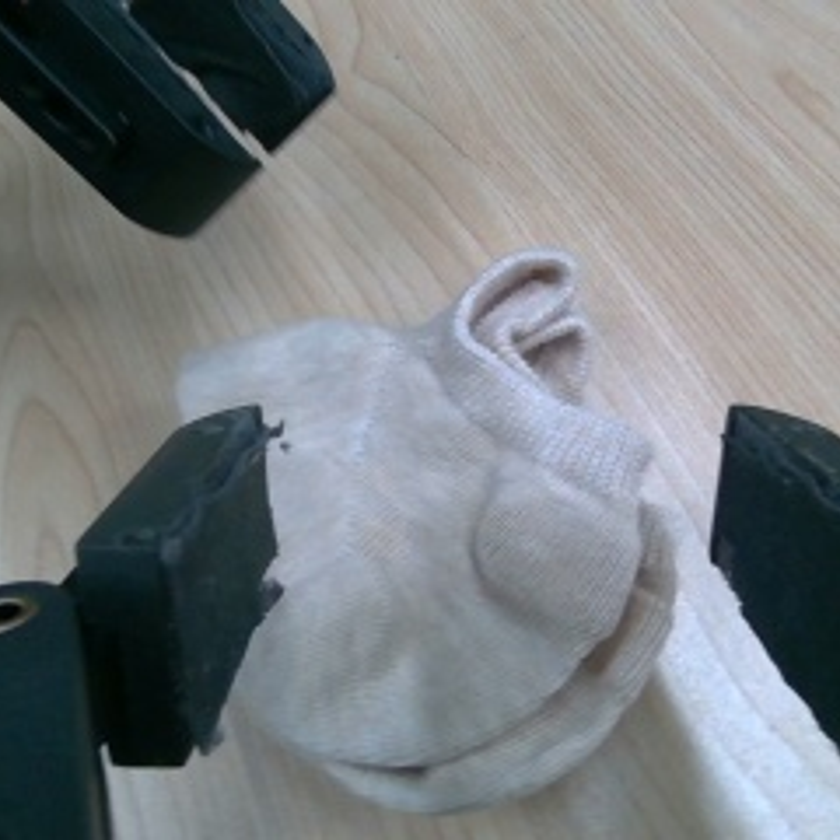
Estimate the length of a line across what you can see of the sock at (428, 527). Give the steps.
True size ≈ 8.3 cm
Endpoints: (365, 327), (513, 795)
Apparent size = √((513 - 365)² + (795 - 327)²) = 491 px
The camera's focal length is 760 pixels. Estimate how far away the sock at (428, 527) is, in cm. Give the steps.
Distance = focal length · true size / apparent size = 760 · 8.3 / 491 = 12.8 cm
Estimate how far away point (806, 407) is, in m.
0.16
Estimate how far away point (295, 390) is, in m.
0.14
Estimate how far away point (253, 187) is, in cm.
22.0
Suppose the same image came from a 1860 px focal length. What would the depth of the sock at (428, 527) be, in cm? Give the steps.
Distance = focal length · true size / apparent size = 1860 · 8.3 / 491 = 31.4 cm
